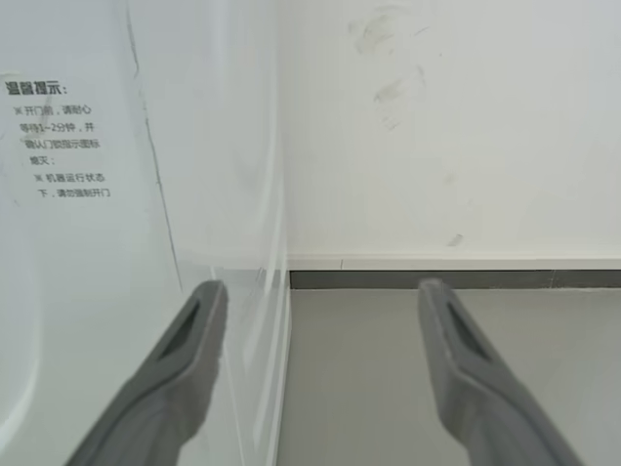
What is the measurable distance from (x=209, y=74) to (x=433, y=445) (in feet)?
1.826

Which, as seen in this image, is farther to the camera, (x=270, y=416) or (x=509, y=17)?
(x=509, y=17)

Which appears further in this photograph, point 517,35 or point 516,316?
point 516,316

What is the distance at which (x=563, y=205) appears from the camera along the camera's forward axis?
0.854 m

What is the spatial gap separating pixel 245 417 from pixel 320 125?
0.548 meters

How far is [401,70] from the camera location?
2.533 ft

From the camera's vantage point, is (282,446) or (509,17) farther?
(509,17)

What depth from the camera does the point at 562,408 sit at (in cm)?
67.6

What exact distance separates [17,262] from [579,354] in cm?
81.5

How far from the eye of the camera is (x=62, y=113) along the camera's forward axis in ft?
0.622

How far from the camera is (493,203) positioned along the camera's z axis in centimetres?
86.1

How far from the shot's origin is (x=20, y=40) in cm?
17.7

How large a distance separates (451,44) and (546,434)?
0.769 m

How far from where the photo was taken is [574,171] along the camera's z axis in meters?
0.824

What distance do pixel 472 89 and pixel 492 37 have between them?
0.078 metres

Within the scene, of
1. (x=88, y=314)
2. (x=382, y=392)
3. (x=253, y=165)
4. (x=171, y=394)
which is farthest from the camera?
(x=382, y=392)

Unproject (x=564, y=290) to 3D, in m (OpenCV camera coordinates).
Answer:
(0.495, 0.112, 0.927)

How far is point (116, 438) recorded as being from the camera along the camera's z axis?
7.1 centimetres

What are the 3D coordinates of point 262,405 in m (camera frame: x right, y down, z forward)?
(-0.050, 0.178, 0.486)

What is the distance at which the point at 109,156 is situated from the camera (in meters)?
0.197

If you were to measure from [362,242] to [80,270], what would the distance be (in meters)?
0.722

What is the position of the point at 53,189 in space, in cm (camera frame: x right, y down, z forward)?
(-10.8, -1.8, 20.5)

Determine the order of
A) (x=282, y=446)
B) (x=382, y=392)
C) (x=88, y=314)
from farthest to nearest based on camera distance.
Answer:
(x=382, y=392) > (x=282, y=446) > (x=88, y=314)
